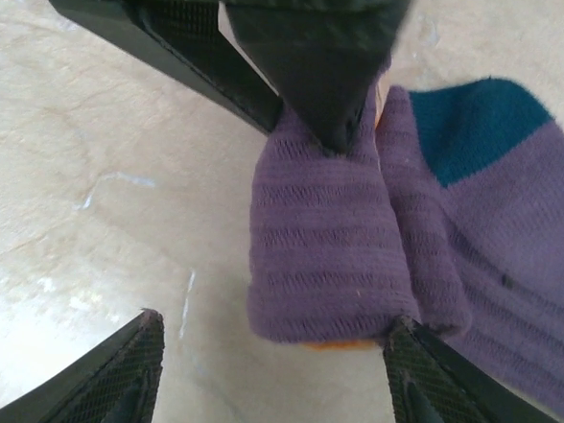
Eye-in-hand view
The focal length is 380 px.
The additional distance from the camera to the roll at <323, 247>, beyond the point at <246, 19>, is 5.9cm.
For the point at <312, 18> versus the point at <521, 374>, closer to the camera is the point at <312, 18>.
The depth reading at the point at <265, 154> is 10.1cm.
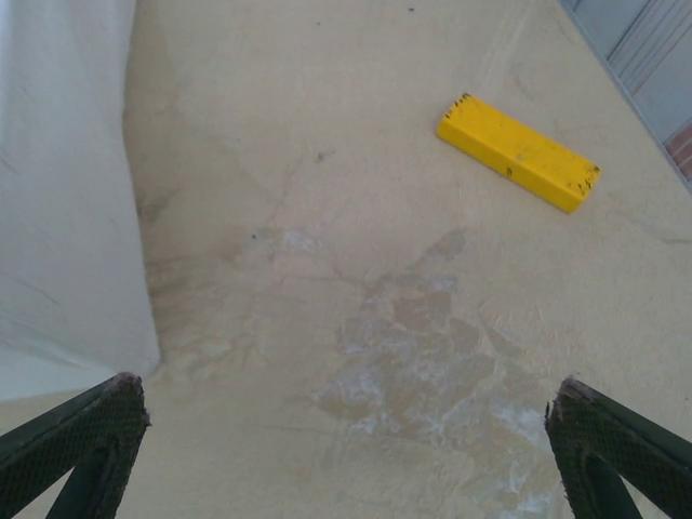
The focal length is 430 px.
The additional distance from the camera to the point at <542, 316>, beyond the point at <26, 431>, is 14.2cm.
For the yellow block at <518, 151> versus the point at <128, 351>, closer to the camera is the point at <128, 351>.
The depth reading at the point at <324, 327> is 19.7cm.
